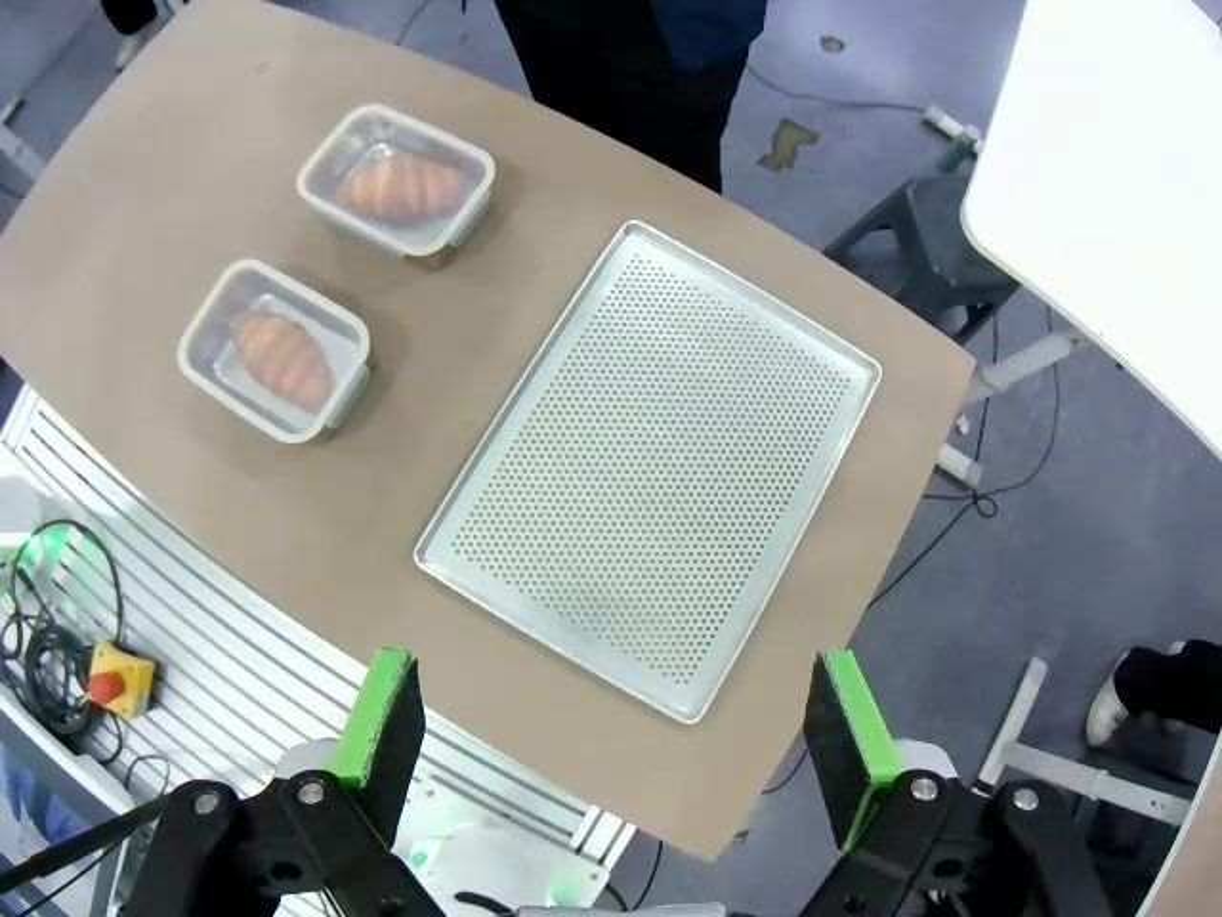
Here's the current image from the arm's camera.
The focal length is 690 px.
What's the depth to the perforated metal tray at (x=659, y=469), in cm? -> 65.2 centimetres.
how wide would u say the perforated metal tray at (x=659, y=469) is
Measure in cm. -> 30.9 centimetres.
